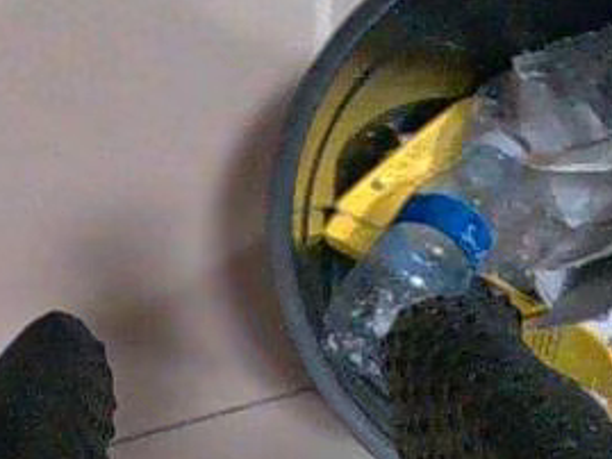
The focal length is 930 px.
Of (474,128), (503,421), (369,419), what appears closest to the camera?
(503,421)

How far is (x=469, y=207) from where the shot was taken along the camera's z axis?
0.477 m

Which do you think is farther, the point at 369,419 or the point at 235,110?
the point at 235,110

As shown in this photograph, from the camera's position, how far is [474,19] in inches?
19.06

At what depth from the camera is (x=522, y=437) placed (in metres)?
0.075

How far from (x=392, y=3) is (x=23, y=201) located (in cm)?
33.1

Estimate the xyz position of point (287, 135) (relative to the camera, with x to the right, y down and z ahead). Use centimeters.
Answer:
(-0.9, -4.1, 40.4)

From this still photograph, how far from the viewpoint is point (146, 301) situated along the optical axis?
0.621m

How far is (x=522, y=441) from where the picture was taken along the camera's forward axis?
0.244 ft

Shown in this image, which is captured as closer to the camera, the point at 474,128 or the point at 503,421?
the point at 503,421

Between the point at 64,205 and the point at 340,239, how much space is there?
20.2cm

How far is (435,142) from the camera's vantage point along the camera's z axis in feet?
1.811

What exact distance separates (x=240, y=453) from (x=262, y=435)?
2.0cm

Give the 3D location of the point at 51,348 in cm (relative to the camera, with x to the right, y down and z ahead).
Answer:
(-2.5, 1.2, 8.8)

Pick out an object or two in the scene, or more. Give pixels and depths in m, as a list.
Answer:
- black bin (317, 128): 0.429 m

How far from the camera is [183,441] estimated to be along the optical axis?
607 millimetres

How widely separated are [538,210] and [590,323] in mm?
64

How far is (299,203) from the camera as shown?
17.11 inches
